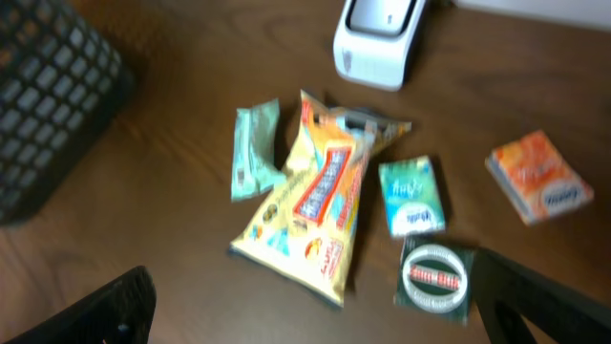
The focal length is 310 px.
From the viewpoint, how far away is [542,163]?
0.283m

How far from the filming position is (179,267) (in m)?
0.394

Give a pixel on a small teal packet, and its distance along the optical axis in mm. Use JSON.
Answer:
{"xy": [412, 194], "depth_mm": 306}

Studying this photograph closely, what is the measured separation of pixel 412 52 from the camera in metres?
0.362

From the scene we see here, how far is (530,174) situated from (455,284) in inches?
4.81

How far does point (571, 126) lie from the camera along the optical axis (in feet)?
1.024

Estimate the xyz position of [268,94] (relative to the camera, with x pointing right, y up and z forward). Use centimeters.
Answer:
(-4.8, 10.8, 43.8)

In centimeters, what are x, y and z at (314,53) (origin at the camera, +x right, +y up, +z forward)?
(1.7, 16.6, 43.7)

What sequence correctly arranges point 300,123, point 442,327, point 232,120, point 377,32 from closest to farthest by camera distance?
point 442,327
point 377,32
point 300,123
point 232,120

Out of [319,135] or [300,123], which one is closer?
[319,135]

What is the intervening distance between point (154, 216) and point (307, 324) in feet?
0.843

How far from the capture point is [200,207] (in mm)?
412

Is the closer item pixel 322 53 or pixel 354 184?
pixel 354 184

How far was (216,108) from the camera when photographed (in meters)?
0.460

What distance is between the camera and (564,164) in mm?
281

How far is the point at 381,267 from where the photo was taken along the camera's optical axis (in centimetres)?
32.2

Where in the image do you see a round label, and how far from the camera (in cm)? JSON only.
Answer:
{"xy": [438, 278], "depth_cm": 28.1}

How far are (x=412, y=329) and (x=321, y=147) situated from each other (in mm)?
203

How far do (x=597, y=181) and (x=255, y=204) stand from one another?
0.354 metres

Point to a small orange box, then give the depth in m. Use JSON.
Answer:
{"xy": [537, 177], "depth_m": 0.280}
